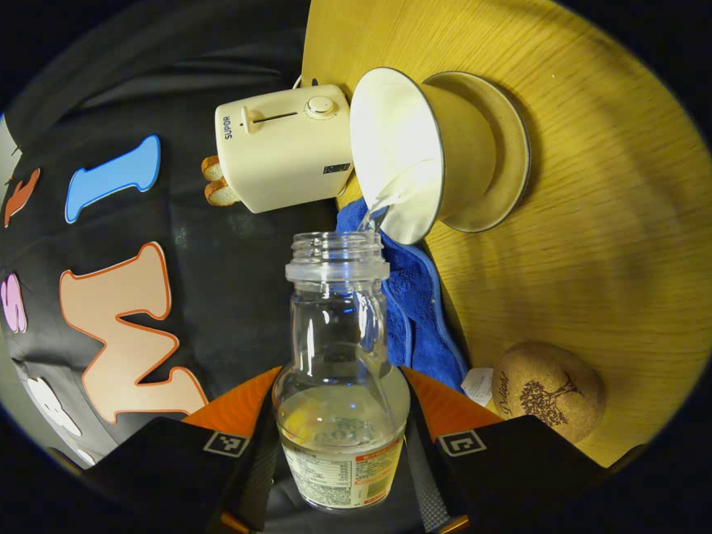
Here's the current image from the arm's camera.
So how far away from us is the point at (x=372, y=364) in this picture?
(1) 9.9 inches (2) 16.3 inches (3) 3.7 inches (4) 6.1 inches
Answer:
3
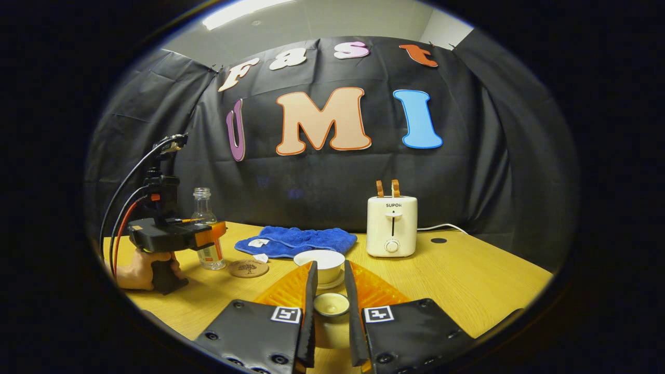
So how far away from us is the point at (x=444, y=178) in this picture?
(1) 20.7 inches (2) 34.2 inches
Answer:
1
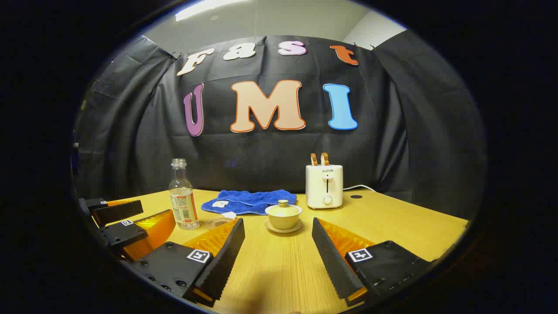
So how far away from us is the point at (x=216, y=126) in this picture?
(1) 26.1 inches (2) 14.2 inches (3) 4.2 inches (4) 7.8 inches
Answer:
1
